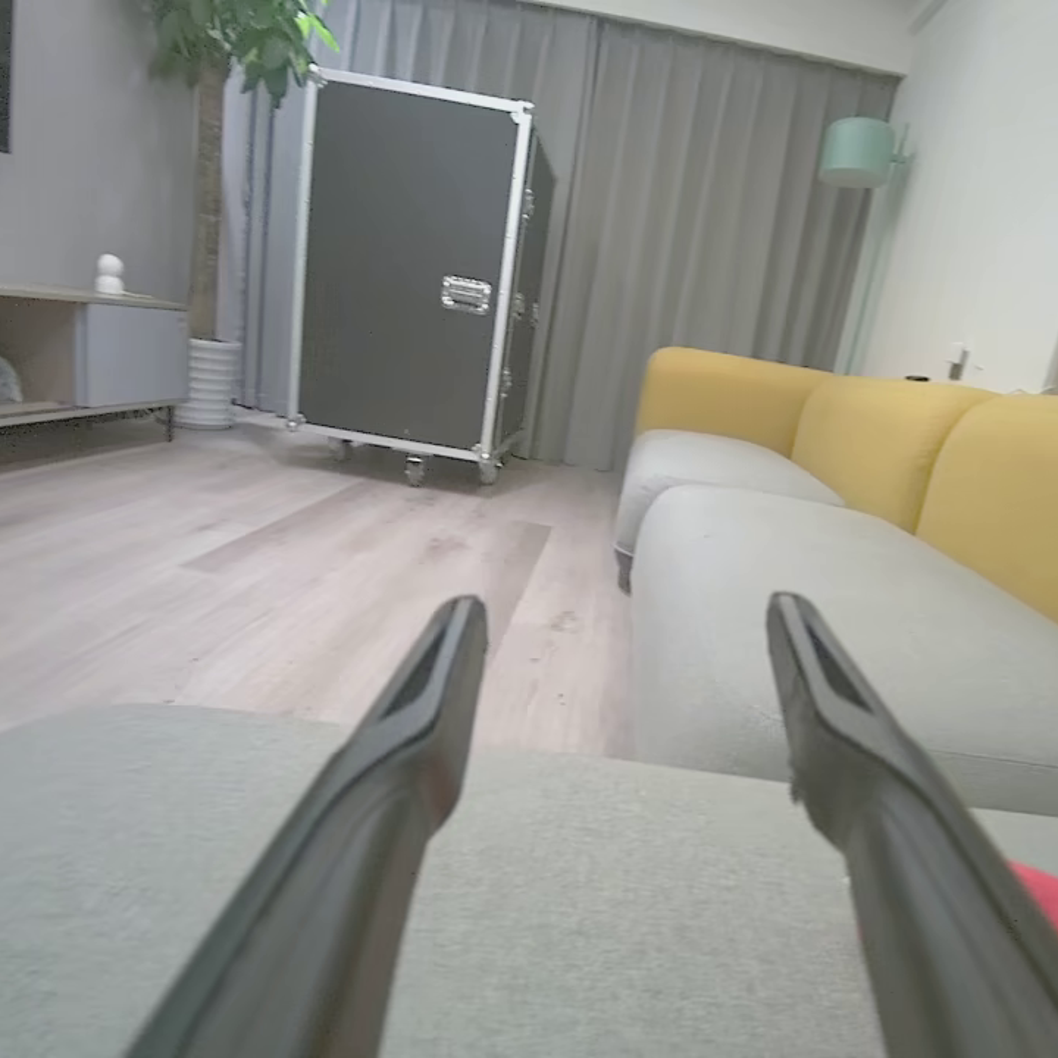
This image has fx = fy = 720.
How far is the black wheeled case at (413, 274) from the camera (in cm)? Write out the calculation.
True size ≈ 116.9 cm
Endpoints: (390, 448), (439, 87)
Size in the image = sqrt((439 - 390)^2 + (448 - 87)^2) = 364 px
Depth = focal length * true size / size in the image = 720 * 116.9 / 364 = 231.2 cm
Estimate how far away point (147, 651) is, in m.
1.163
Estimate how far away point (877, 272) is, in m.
3.121
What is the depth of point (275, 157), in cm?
322.9
